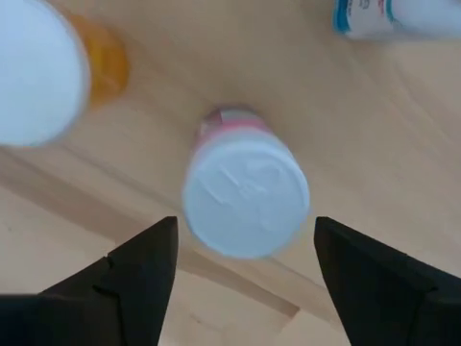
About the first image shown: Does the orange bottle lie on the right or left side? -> left
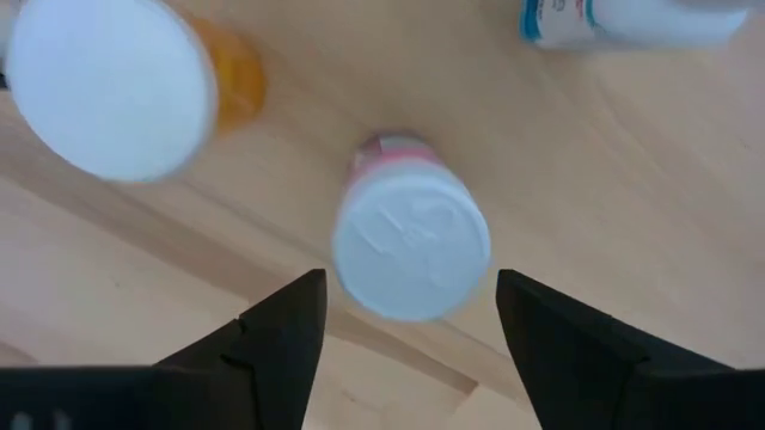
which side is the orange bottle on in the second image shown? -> left
